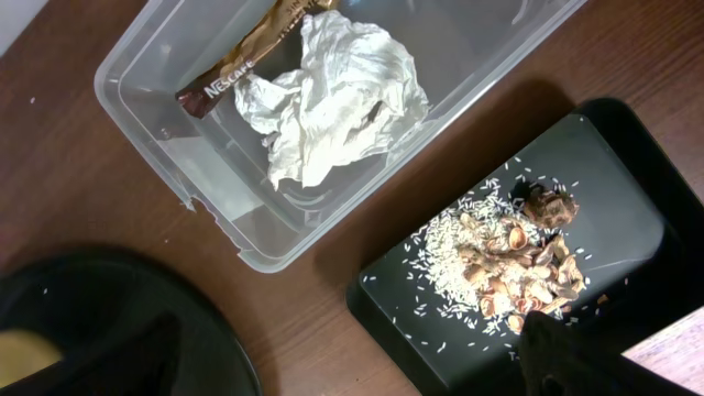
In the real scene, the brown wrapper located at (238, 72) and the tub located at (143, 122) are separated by 0.085 m, point to point.
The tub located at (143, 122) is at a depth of 0.255 m.
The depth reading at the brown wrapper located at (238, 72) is 0.294 m.
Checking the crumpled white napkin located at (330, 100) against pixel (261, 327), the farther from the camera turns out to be pixel (261, 327).
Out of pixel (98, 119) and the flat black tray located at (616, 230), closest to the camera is the flat black tray located at (616, 230).
